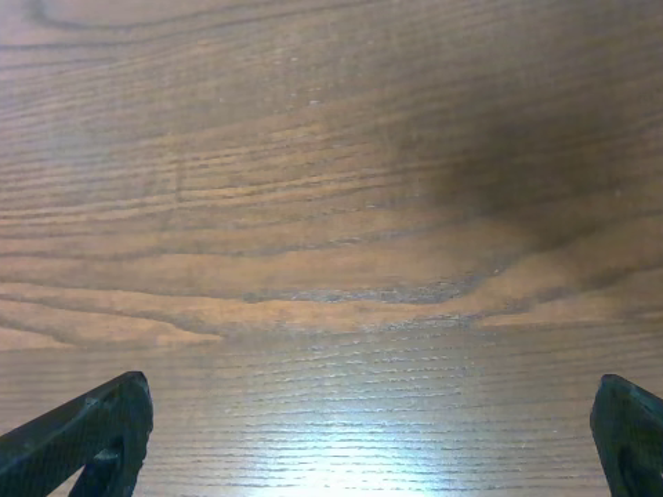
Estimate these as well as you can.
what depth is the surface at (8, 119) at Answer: About 33.4 cm.
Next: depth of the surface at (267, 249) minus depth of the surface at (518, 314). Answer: About 4.7 cm.
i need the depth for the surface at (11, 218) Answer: About 31.9 cm.
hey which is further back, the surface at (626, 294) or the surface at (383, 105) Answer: The surface at (383, 105).
